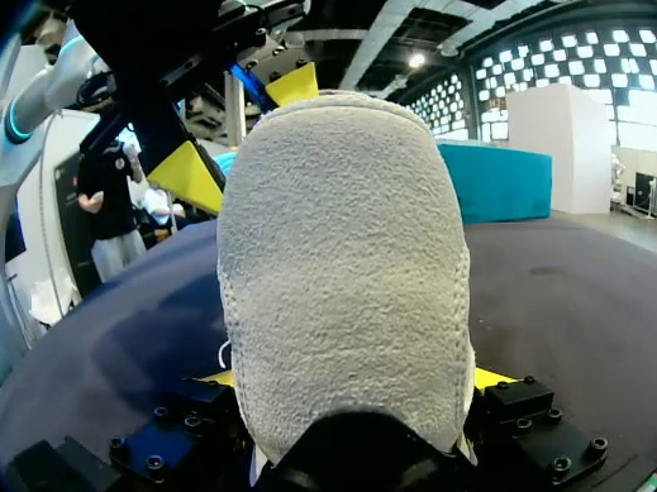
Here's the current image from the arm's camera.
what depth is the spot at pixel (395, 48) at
482.5 cm
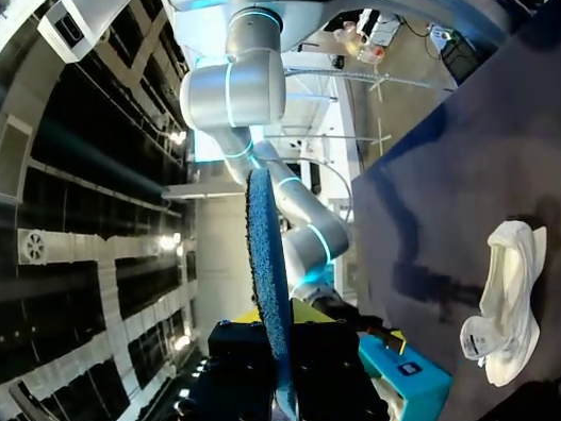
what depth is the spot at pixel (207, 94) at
31.4 cm
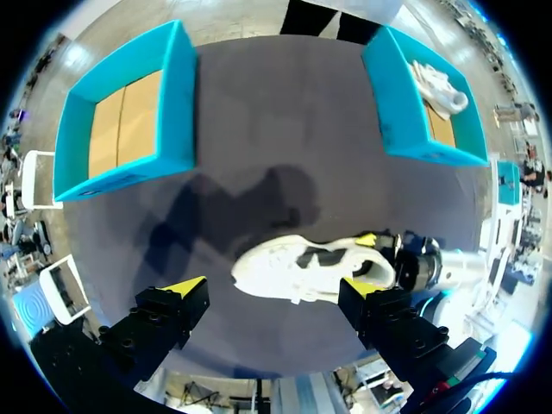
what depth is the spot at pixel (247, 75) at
30.4 cm
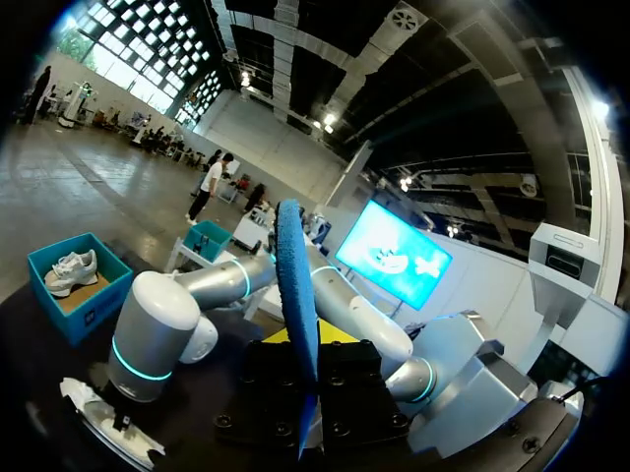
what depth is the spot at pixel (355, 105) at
480.9 cm
